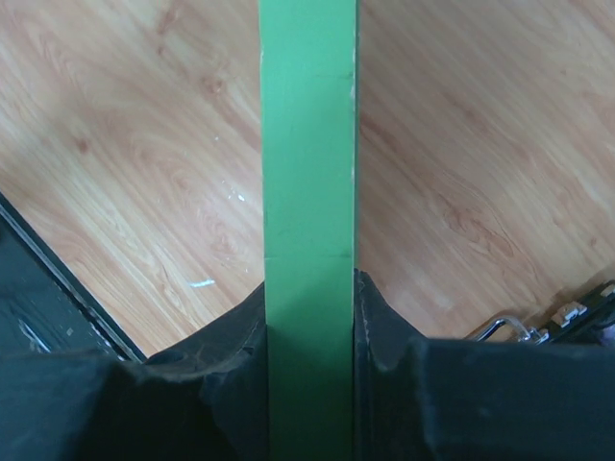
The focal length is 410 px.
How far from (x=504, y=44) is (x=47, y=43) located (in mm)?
501

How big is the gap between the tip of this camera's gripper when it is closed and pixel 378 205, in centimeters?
28.9

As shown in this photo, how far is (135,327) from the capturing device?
488 mm

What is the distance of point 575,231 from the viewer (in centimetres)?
39.1

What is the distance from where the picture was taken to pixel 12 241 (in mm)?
510

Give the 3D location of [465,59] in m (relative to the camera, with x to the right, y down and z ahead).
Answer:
(0.158, -0.171, 0.399)

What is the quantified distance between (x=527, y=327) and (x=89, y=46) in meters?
0.563

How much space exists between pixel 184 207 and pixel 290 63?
1.304 feet

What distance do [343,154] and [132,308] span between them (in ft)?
1.509

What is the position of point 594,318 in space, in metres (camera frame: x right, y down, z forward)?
(0.259, 0.079, 0.355)

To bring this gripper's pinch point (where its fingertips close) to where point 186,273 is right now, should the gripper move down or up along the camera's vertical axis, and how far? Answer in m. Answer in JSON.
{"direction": "down", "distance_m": 0.031}

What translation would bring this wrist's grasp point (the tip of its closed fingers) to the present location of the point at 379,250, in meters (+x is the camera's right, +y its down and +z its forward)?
(0.073, 0.003, 0.280)

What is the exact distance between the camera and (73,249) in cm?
49.6

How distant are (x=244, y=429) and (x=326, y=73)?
7.4 cm

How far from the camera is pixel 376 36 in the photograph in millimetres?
414

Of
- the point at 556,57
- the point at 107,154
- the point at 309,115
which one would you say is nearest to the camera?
the point at 309,115

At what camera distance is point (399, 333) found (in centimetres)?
8.6

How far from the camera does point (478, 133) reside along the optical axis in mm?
402

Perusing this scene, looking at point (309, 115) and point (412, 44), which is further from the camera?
point (412, 44)

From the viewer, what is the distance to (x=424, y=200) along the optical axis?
0.417 m

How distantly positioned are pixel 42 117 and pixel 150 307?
0.254 meters

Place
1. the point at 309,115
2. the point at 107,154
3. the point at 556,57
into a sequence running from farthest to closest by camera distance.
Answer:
the point at 107,154 → the point at 556,57 → the point at 309,115

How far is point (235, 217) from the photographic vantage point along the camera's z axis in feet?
1.497

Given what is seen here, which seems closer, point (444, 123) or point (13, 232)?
point (444, 123)

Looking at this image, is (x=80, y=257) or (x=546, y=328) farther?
(x=80, y=257)

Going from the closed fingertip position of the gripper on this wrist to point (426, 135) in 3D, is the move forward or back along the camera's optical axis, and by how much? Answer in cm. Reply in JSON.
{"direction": "forward", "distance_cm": 26.2}

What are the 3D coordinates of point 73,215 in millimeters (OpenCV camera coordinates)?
(-271, -18, 493)
